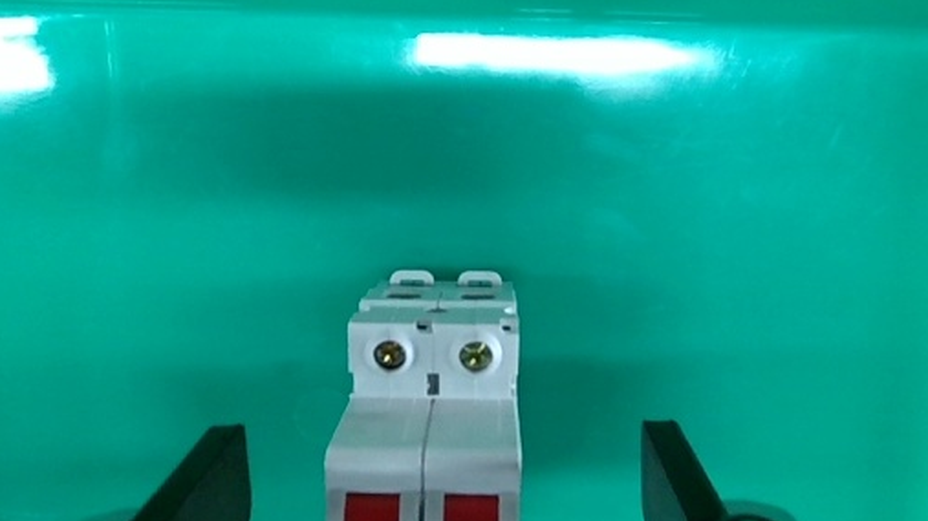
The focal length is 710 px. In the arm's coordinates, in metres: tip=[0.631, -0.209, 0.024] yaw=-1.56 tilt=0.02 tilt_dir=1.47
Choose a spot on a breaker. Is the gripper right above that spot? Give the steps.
Breaker: at (427, 463)
Where the gripper would land: (444, 439)
Gap right in the image ~ -0.001 m
Gap up in the image ~ 0.013 m (measured parallel to the ground, though from here the point appears below the landing spot)
Image right, in the arm's axes = (cos(yaw), sin(yaw)) = (cos(-1.56), sin(-1.56)) = (0.011, -1.000)
Image up, in the arm's axes = (-sin(yaw), cos(yaw)) = (1.000, 0.011)
Move = gap right * image right + gap up * image up = -0.001 * (0.011, -1.000) + 0.013 * (1.000, 0.011) = (0.013, 0.001) m
Target = tip + move = (0.631, -0.209) + (0.013, 0.001) = (0.644, -0.208) m
Length of the move = sqrt(0.013**2 + 0.001**2) = 0.013 m
Lined up (within 0.02 m)? 0.013 < 0.02, so yes
